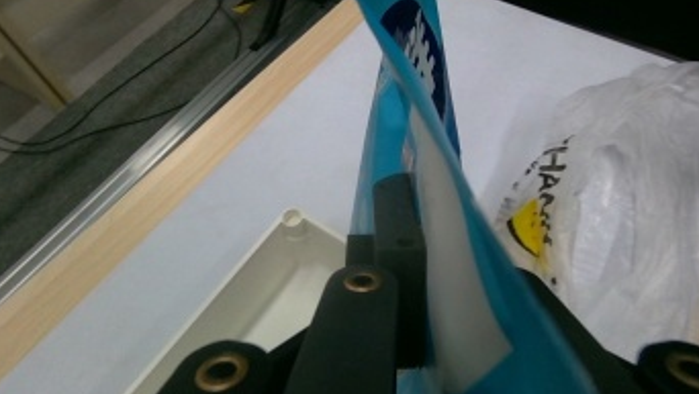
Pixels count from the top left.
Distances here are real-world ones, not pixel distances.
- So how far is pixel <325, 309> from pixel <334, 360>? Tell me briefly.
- Roughly 0.011 m in a straight line.
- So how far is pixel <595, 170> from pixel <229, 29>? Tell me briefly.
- Roughly 1.488 m in a straight line.
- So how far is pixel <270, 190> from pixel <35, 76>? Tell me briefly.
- Roughly 1.265 m in a straight line.
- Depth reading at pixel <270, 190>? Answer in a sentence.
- The depth is 0.496 m.
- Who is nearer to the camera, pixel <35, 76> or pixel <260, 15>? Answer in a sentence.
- I'd say pixel <35, 76>.
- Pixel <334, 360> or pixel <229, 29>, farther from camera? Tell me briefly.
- pixel <229, 29>
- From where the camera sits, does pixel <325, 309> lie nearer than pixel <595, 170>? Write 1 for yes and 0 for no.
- 1
